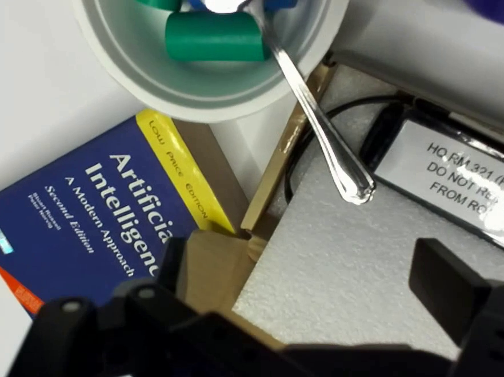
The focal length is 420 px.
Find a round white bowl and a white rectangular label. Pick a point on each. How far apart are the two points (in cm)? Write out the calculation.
Round white bowl: at (213, 92), depth ≈ 24.5 cm
White rectangular label: at (452, 171), depth ≈ 23.7 cm
Difference in the image plane ≈ 14.3 cm
Depth difference = 24.5 - 23.7 = 0.8 cm
Total distance = √(difference in the image plane² + depth difference²) = √(14.3² + 0.8²) = 14.3 cm
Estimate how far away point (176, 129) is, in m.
0.268
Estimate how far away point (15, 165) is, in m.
0.389
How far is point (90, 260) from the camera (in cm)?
35.0
